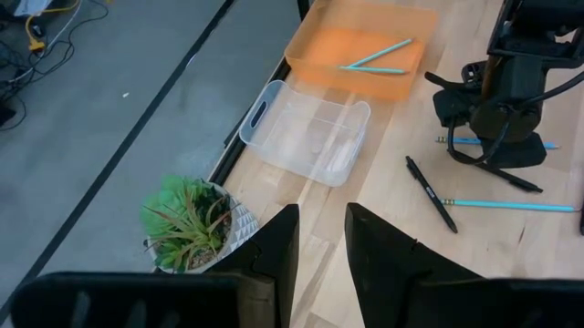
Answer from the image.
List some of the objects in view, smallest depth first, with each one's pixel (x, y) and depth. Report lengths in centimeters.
1. potted succulent plant: [190, 225], 35.5 cm
2. black pen: [522, 184], 45.1 cm
3. black pen: [411, 166], 49.8 cm
4. clear plastic container: [313, 138], 56.7 cm
5. orange plastic container: [333, 34], 67.9 cm
6. yellow cable: [36, 45], 236.6 cm

